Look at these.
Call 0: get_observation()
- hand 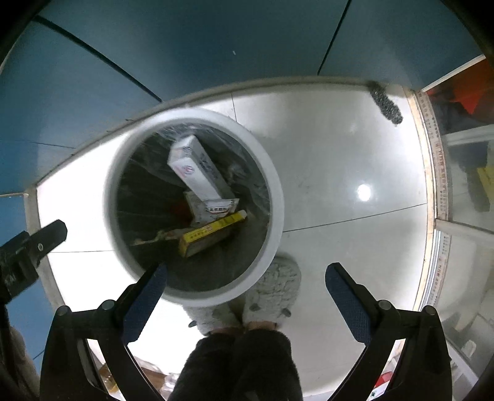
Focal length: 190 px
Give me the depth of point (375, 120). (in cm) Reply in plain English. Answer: Close to 39.6 centimetres.
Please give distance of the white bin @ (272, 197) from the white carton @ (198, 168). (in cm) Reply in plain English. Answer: Just about 11.8 centimetres.
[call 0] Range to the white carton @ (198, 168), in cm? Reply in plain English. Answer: The camera is 24.9 centimetres from the white carton @ (198, 168).
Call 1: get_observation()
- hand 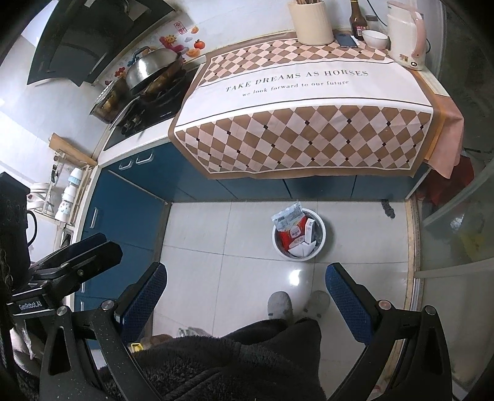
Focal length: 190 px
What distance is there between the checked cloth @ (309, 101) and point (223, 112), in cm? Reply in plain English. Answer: Best guess: 26.2 centimetres.
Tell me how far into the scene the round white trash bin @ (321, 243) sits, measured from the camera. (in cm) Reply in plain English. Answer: Somewhere near 79.5 centimetres.
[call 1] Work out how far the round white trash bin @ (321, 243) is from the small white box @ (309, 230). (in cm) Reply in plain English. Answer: approx 11.4 centimetres
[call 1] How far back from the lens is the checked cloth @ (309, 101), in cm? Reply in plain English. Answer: The depth is 42.3 centimetres.
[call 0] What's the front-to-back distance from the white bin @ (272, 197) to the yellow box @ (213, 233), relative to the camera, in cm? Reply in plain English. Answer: The yellow box @ (213, 233) sits 14.4 centimetres further back.
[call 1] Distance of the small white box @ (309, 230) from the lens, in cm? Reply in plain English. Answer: The camera is 89.3 centimetres from the small white box @ (309, 230).
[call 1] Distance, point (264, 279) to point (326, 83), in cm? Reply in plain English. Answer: Straight line: 104.6 centimetres.
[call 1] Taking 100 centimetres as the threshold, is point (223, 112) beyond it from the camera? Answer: nope
